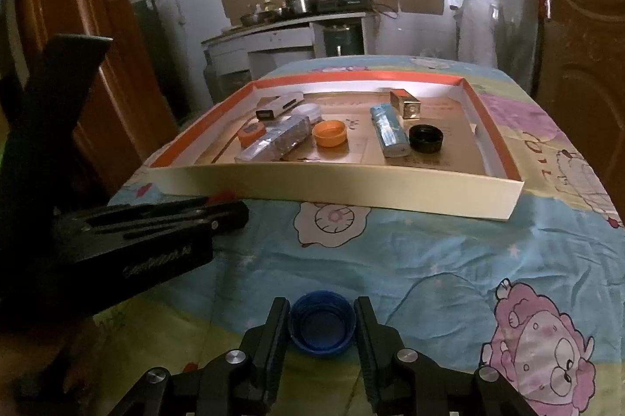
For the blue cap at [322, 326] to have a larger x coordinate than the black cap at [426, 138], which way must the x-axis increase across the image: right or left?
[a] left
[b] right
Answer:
a
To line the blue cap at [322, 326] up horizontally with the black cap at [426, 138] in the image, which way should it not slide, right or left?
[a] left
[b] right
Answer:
a
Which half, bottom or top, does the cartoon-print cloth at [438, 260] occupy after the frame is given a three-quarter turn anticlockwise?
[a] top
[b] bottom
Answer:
b
